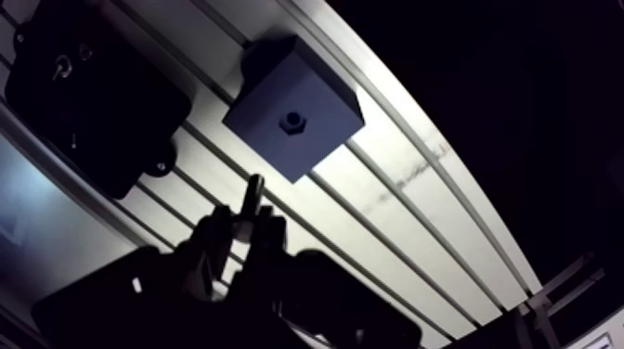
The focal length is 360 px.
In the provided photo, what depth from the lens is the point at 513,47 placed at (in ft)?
3.417

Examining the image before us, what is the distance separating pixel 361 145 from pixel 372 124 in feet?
0.076

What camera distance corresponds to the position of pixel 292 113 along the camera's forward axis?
258 millimetres

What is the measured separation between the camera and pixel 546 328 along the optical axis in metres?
1.972

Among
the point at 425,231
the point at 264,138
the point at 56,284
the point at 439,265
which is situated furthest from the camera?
the point at 56,284

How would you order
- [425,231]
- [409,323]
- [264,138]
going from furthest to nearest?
1. [425,231]
2. [264,138]
3. [409,323]

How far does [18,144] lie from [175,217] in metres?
0.232

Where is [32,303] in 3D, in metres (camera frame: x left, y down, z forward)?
(0.541, 0.235, 0.512)

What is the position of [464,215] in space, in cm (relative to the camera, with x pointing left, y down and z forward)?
(-17.9, 3.6, 38.0)

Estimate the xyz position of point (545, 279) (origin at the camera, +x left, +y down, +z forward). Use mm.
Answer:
(-1465, 592, 1785)

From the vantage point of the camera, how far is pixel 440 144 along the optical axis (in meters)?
0.333

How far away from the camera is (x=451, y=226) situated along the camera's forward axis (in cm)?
38.8

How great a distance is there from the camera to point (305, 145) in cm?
26.1

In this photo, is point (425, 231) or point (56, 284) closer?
point (425, 231)

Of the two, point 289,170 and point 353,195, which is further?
point 353,195

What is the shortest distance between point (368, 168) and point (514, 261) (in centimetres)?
26.3

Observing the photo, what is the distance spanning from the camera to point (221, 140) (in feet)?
1.107

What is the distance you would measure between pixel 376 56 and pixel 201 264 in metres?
0.236

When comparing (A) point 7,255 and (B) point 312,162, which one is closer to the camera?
(B) point 312,162

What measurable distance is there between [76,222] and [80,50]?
22.6 cm

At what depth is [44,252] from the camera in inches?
16.84

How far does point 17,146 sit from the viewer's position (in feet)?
1.083

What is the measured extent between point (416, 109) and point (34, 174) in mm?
450
